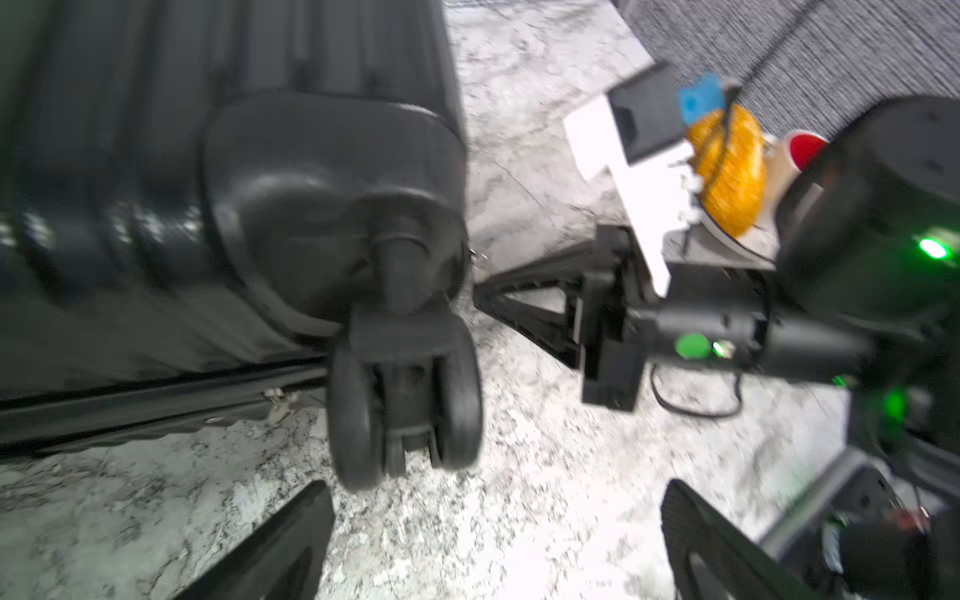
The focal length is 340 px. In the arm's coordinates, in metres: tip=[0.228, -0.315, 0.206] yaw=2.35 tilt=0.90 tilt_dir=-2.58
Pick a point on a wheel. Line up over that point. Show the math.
Wheel: pixel (355, 407)
Going straight down, the gripper lands at: (428, 472)
Offset right in the image ≈ -0.039 m
Offset up in the image ≈ 0.022 m
Image right, in the arm's axes = (cos(yaw), sin(yaw)) = (cos(2.35), sin(2.35)) = (-0.703, 0.711)
Image up, in the arm's axes = (-sin(yaw), cos(yaw)) = (-0.711, -0.703)
Move = offset right * image right + offset up * image up = -0.039 * (-0.703, 0.711) + 0.022 * (-0.711, -0.703) = (0.012, -0.043) m
New position = tip + move = (0.228, -0.315) + (0.012, -0.043) = (0.240, -0.358) m
Distance to move = sqrt(0.012^2 + (-0.043)^2) = 0.045 m
Lined up before moving (within 0.02 m)? 0.045 >= 0.02, so no
